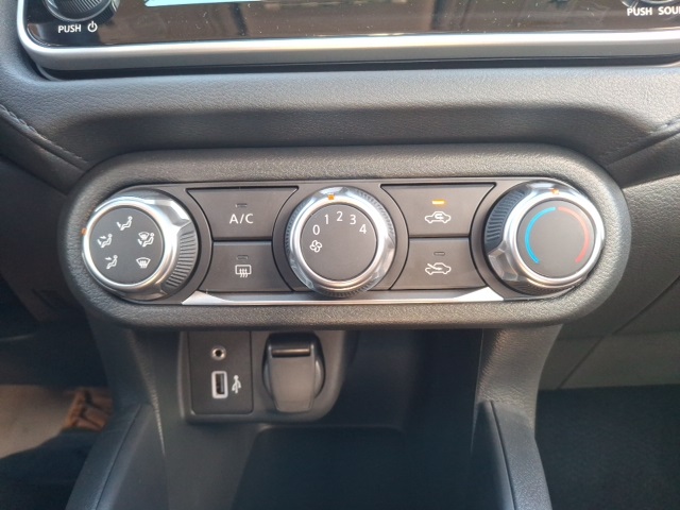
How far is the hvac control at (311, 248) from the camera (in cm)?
24.4
